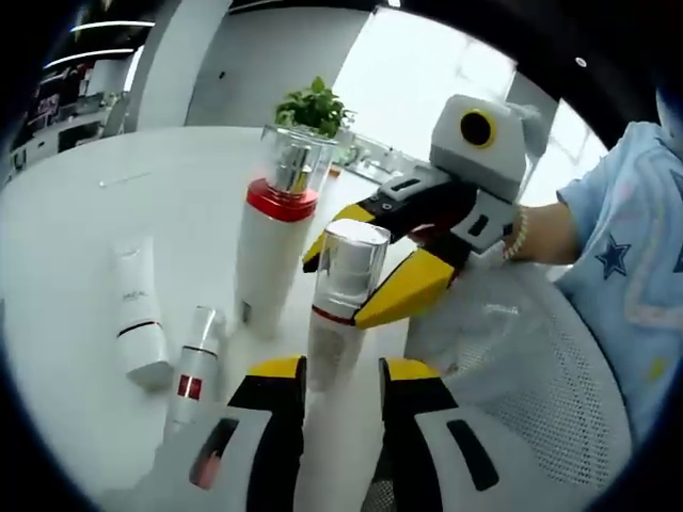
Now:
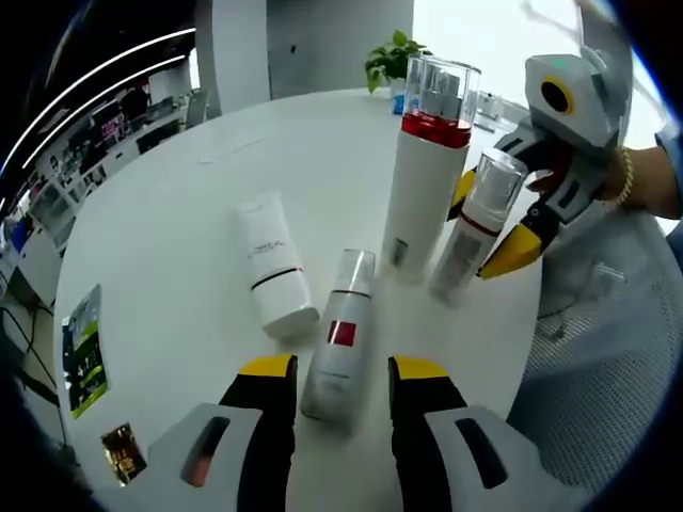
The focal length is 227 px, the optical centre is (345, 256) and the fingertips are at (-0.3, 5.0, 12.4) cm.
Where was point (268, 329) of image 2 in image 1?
[130, 377]
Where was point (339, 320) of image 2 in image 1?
[189, 375]
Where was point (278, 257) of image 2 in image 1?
[140, 308]
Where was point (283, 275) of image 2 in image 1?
[142, 327]
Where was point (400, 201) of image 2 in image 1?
[245, 267]
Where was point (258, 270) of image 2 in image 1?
[123, 318]
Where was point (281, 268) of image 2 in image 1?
[141, 320]
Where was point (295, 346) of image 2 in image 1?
[155, 394]
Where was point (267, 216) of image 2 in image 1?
[138, 262]
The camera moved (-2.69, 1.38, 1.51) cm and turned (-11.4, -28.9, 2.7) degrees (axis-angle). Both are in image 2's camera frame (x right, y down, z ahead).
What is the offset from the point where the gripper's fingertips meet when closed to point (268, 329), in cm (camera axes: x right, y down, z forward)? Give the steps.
In image 1: (130, 377)
Lens distortion: too large to triangulate
Estimated depth ≈ 13.3 cm
Right of the camera ≈ -4.9 cm
Down from the camera ≈ 4.6 cm
Offset = (right, down, depth) - fingertips = (-4.9, 4.6, 13.3) - (-0.3, 5.0, 12.4) = (-4.6, -0.4, 0.9) cm
Would the fingertips close on that exact spot? maybe
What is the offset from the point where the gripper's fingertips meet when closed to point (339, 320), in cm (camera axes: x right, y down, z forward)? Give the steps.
In image 1: (189, 375)
Lens distortion: too large to triangulate
Estimated depth ≈ 13.2 cm
Right of the camera = (x - centre x) × depth / focal length = (339 - 345) × 13.2 / 227 = -0.3 cm
Down from the camera = (y - centre y) × depth / focal length = (320 - 256) × 13.2 / 227 = 3.7 cm
Offset = (right, down, depth) - fingertips = (-0.3, 3.7, 13.2) - (-0.3, 5.0, 12.4) = (0.0, -1.3, 0.8) cm
Would the fingertips close on that exact spot? maybe
